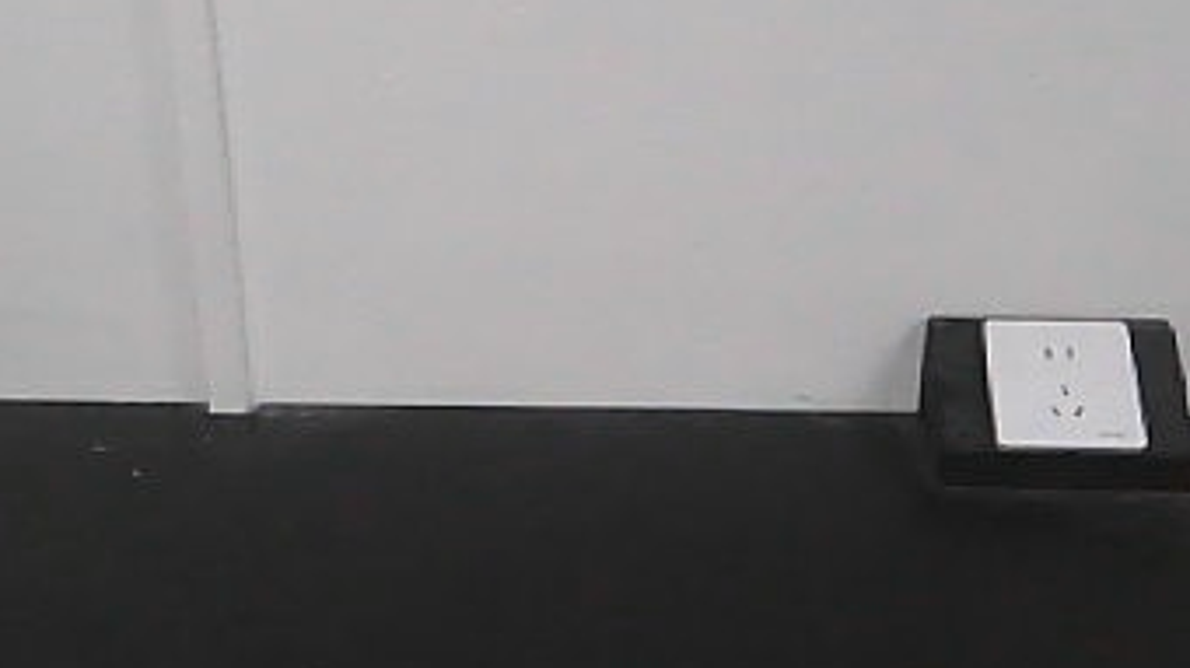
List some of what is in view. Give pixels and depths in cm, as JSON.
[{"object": "white socket black base", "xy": [1006, 403], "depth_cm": 99.7}]
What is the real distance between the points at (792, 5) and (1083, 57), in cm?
16.9
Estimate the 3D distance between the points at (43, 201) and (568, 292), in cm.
32.3
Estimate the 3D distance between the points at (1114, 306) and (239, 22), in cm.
54.6
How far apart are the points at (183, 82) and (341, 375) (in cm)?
21.1
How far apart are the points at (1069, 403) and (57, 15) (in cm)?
62.7
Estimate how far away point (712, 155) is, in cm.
101.7
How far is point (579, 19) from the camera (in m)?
0.986
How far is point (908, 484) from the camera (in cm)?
100.8
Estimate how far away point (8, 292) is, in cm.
107.5
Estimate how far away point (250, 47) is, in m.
0.994
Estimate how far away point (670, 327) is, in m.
1.063
